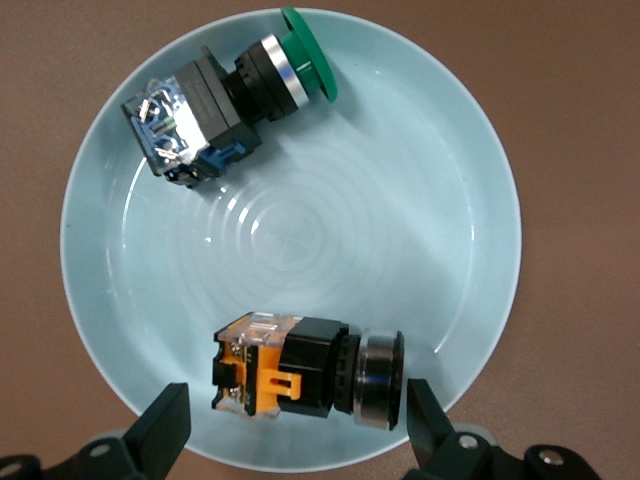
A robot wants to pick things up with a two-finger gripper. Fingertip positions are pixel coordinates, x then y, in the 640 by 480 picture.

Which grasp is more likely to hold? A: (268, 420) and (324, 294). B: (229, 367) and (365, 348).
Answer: A

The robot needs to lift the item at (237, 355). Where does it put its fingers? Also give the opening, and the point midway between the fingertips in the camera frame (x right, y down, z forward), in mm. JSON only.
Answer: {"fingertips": [[307, 432], [315, 292]], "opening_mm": 56, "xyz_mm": [-5, 48, 156]}

